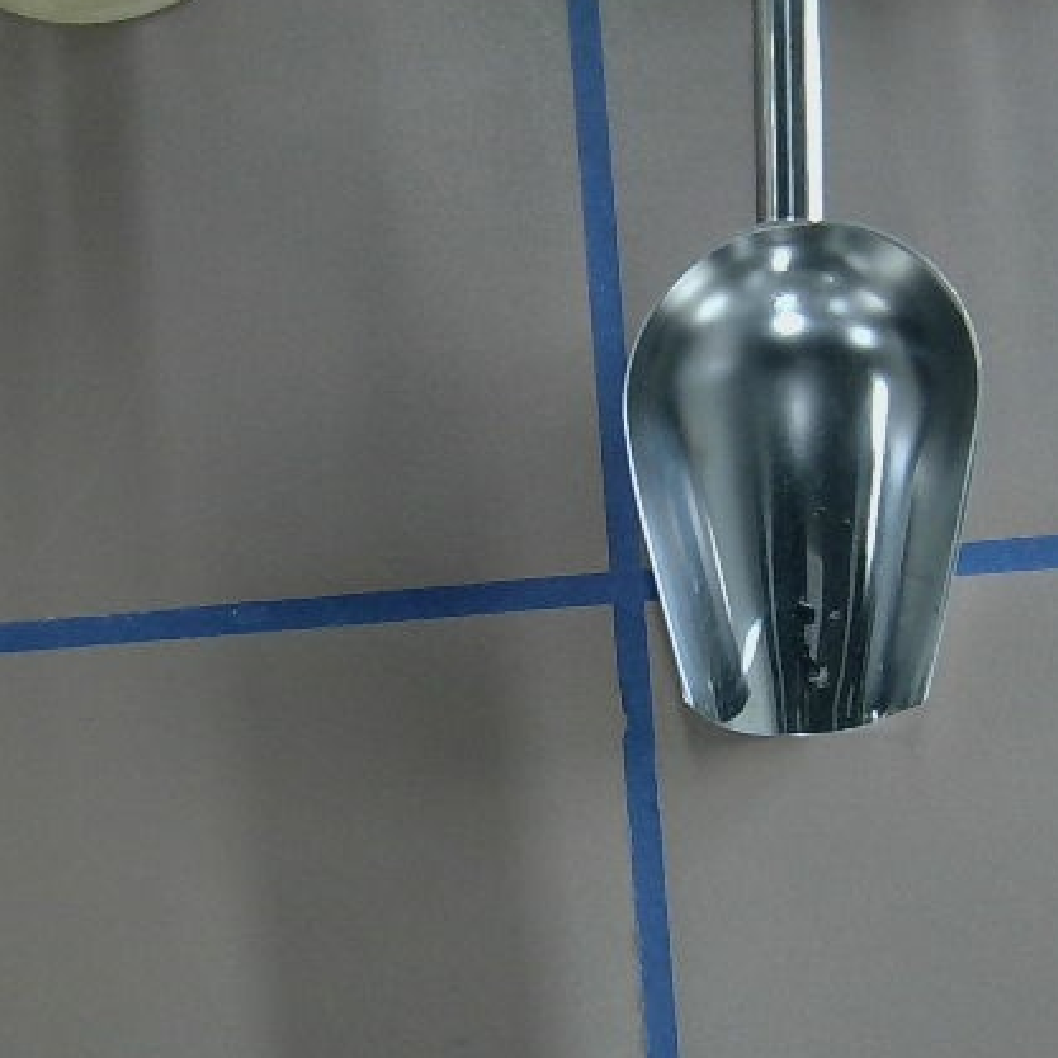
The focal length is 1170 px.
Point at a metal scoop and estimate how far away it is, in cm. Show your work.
Location: (797, 470)
Edge pixels: (630, 361), (978, 361)
Size in pixels = 978 - 630 = 348 px
Physical size ≈ 9.3 cm
Depth = focal length · physical size / size in pixels = 1170 · 9.3 / 348 = 31.3 cm
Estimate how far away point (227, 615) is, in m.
0.378
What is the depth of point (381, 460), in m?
0.374
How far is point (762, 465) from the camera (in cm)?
32.8
